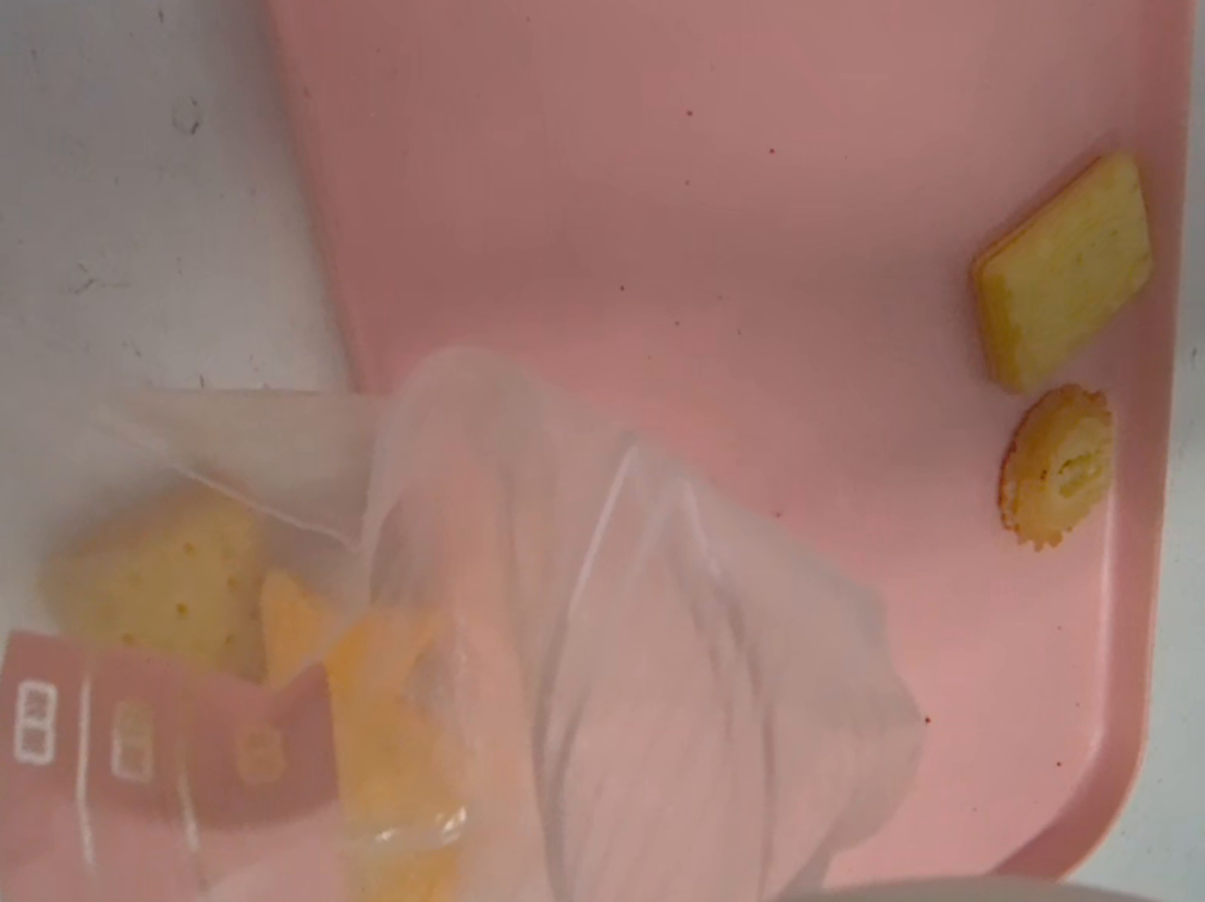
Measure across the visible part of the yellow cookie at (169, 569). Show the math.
Actual size ≈ 3.2 cm
Edges: (62, 548), (261, 587)
Size in the image = √((261 - 62)² + (587 - 548)²) = 203 px
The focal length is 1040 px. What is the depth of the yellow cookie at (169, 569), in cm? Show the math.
Depth = focal length × actual size / size in the image = 1040 × 3.2 / 203 = 16.4 cm
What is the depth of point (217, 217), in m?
0.17
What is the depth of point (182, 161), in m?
0.16
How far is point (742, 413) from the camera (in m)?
0.23
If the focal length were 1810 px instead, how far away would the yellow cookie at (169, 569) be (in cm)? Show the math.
Depth = focal length × actual size / size in the image = 1810 × 3.2 / 203 = 28.5 cm
